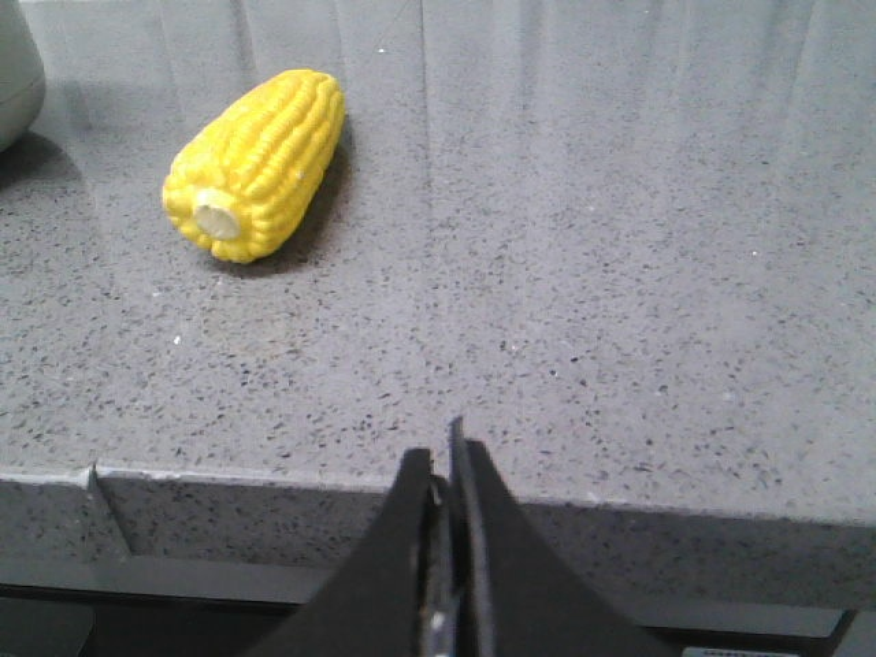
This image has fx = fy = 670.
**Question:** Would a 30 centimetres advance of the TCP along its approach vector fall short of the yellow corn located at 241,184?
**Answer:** nope

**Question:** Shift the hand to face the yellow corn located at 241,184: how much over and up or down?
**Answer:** Move 7.4 centimetres left and 2.8 centimetres up to align with the yellow corn located at 241,184.

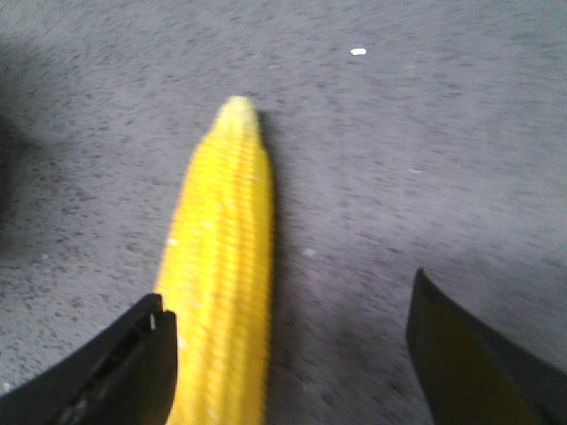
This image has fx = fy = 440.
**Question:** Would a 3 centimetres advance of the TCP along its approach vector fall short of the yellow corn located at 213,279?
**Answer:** yep

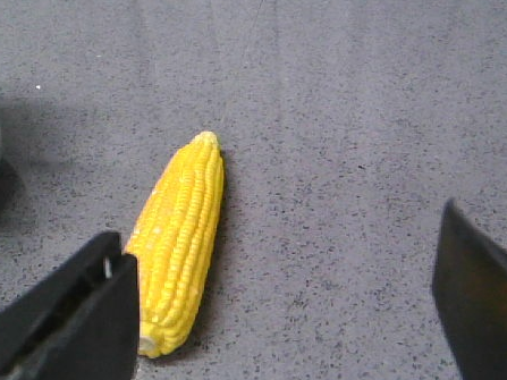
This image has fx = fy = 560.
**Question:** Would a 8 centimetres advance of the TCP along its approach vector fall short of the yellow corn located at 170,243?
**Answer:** yep

